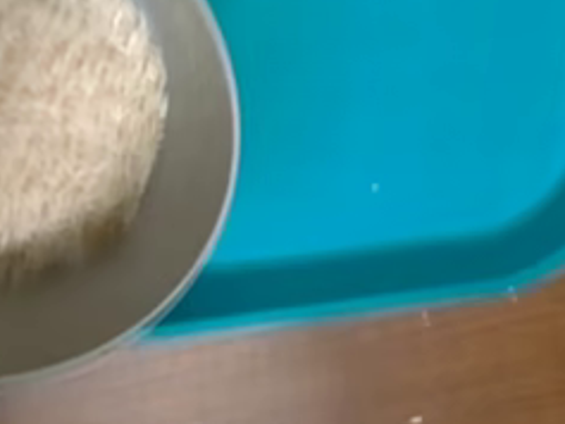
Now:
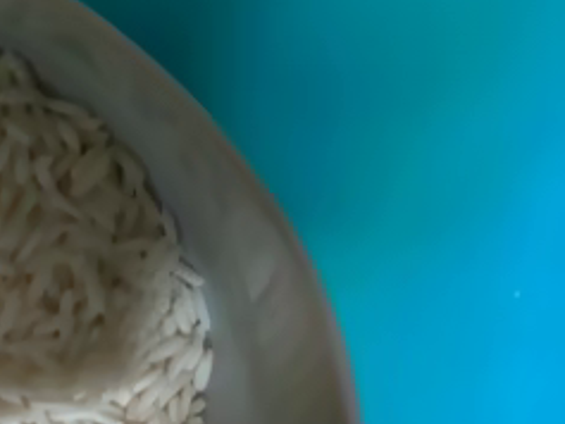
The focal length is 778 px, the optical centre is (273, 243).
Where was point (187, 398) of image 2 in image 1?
[154, 122]
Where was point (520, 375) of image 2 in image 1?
[350, 125]
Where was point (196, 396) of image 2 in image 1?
[159, 121]
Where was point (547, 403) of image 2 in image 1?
[368, 145]
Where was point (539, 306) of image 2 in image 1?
[360, 80]
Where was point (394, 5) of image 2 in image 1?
out of view
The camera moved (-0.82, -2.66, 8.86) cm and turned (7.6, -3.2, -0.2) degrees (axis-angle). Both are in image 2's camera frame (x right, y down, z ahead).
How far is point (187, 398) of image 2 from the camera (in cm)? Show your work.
Same point in image 1: (154, 122)
Lens distortion: small
With the camera's turn undone = (154, 122) rotated by (-7.6, 3.2, 0.2) degrees = (200, 226)
Parallax in y = 226 - 398 = -172 px
Pixels from centre = 226 - 243 = -17 px
Depth = (focal length * move down - pixels from centre * move ahead) / parallax = (778 * (-2.66) - (-17) * 8.86) / (-172) = (-2069.48 - (-150.62)) / (-172) = -1918.86 / (-172) = 11.2 cm
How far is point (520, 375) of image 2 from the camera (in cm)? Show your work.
Same point in image 1: (350, 125)
Lens distortion: small
With the camera's turn undone = (350, 125) rotated by (-7.6, 3.2, 0.2) degrees = (393, 229)
Parallax in y = 229 - 375 = -146 px
Pixels from centre = 229 - 243 = -14 px
Depth = (focal length * move down - pixels from centre * move ahead) / parallax = (778 * (-2.66) - (-14) * 8.86) / (-146) = (-2069.48 - (-124.04)) / (-146) = -1945.44 / (-146) = 13.3 cm
